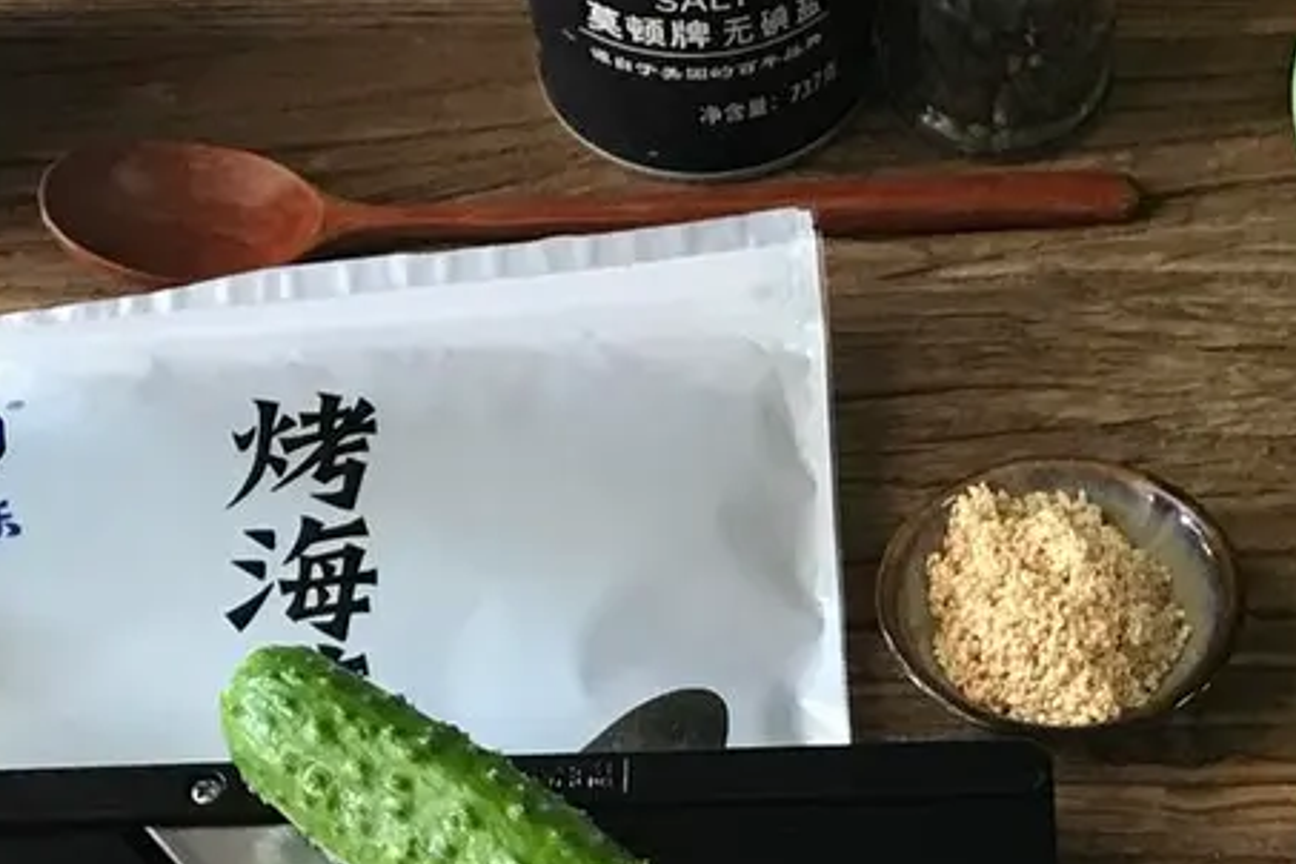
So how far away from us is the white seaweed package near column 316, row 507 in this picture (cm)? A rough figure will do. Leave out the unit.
90
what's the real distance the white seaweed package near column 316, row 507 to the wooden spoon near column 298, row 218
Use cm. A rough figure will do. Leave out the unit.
8
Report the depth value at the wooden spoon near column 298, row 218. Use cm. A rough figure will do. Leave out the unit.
94
